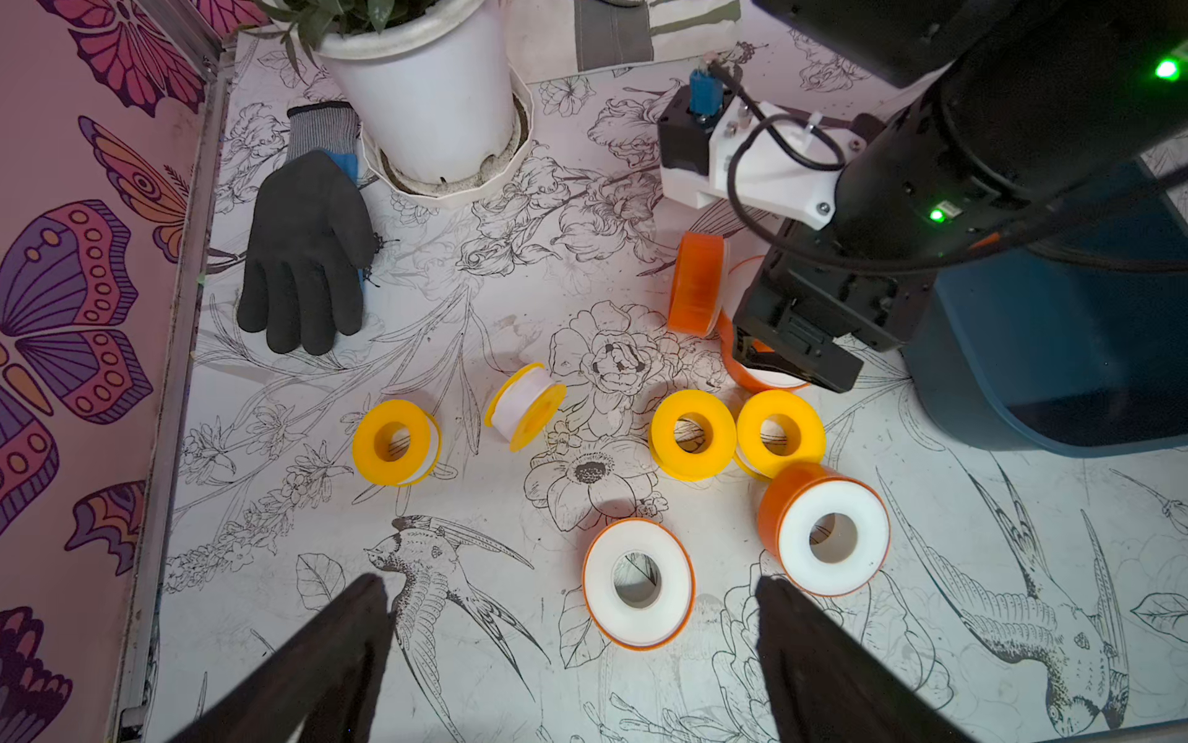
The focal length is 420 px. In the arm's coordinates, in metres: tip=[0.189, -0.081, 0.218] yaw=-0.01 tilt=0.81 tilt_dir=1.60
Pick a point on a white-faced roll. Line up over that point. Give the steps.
White-faced roll: pixel (601, 580)
Going straight down, the gripper lands at: (588, 549)
Error right in the picture ≈ 0.008 m
Error up in the picture ≈ -0.017 m
Picture right, in the arm's axes = (cos(yaw), sin(yaw)) = (cos(-0.01), sin(-0.01)) = (1.000, -0.010)
Picture up, in the arm's axes = (-sin(yaw), cos(yaw)) = (0.010, 1.000)
Move = error right × picture right + error up × picture up = 0.008 × (1.000, -0.010) + (-0.017) × (0.010, 1.000) = (0.008, -0.017) m
New position = tip + move = (0.189, -0.081) + (0.008, -0.017) = (0.197, -0.098) m
Distance to move = √(0.008² + (-0.017)²) = 0.019 m
Lined up before the move (within 0.02 m)? 0.019 < 0.02, so yes
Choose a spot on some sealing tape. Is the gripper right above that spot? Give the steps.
Sealing tape: pixel (662, 438)
Going straight down, the gripper lands at: (588, 549)
Error right in the picture ≈ 0.053 m
Error up in the picture ≈ 0.069 m
Picture right, in the arm's axes = (cos(yaw), sin(yaw)) = (cos(-0.01), sin(-0.01)) = (1.000, -0.010)
Picture up, in the arm's axes = (-sin(yaw), cos(yaw)) = (0.010, 1.000)
Move = error right × picture right + error up × picture up = 0.053 × (1.000, -0.010) + 0.069 × (0.010, 1.000) = (0.054, 0.068) m
New position = tip + move = (0.189, -0.081) + (0.054, 0.068) = (0.243, -0.013) m
Distance to move = √(0.054² + 0.068²) = 0.087 m
Lined up (within 0.02 m)? 0.087 ≥ 0.02, so no
